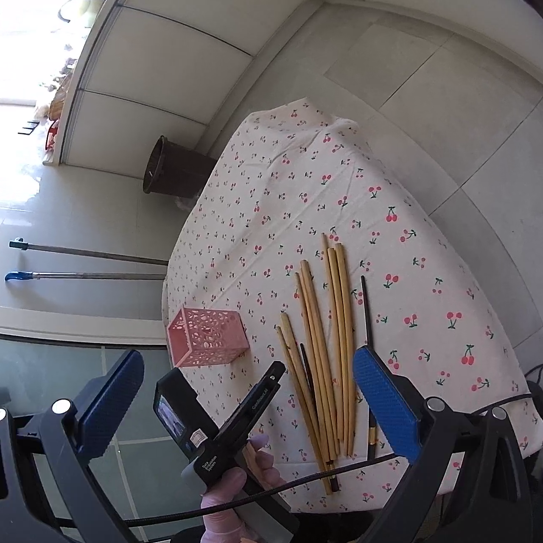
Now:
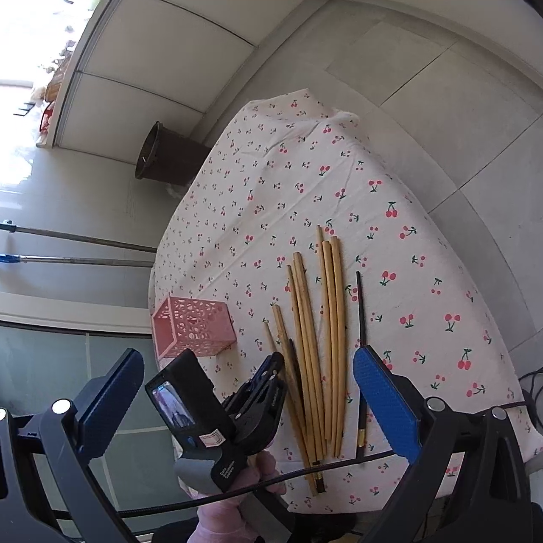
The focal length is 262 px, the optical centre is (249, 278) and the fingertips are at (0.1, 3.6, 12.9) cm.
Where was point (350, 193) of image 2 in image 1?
[351, 200]
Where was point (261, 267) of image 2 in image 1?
[270, 276]
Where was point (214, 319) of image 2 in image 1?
[227, 328]
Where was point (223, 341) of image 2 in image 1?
[237, 349]
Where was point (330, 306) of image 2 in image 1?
[337, 310]
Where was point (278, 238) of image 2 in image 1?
[285, 247]
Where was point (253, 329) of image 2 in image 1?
[266, 336]
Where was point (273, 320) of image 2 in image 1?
[283, 326]
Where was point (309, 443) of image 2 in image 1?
[322, 443]
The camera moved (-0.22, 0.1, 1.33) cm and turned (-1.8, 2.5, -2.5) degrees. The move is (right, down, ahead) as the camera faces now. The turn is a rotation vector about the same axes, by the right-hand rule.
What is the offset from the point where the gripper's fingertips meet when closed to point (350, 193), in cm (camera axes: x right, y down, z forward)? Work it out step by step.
Match in image 1: (351, 200)
Lens distortion: too large to triangulate
Depth by eye ~ 26.0 cm
Right of the camera ~ 11.0 cm
Down from the camera ~ -9.2 cm
From the fingertips = (right, down, depth) - fingertips = (11.0, -9.2, 26.0) - (0.1, 3.6, 12.9) = (10.9, -12.8, 13.1) cm
Would the fingertips close on that exact spot? no
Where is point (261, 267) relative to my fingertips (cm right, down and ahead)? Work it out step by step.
Match in image 1: (270, 276)
Lens distortion: small
With the camera's turn undone = (270, 276) rotated by (1.8, -2.5, 2.5) degrees = (259, 268)
Parallax in x = 259 - 261 = -2 px, too small to triangulate
Depth by eye ~ 35.9 cm
Right of the camera = (x - centre x) * depth / focal length = (261 - 249) * 35.9 / 262 = 1.6 cm
Down from the camera = (y - centre y) * depth / focal length = (267 - 278) * 35.9 / 262 = -1.5 cm
From the fingertips = (right, down, depth) - fingertips = (1.6, -1.5, 35.9) - (0.1, 3.6, 12.9) = (1.5, -5.1, 23.0) cm
Would the fingertips close on that exact spot? no
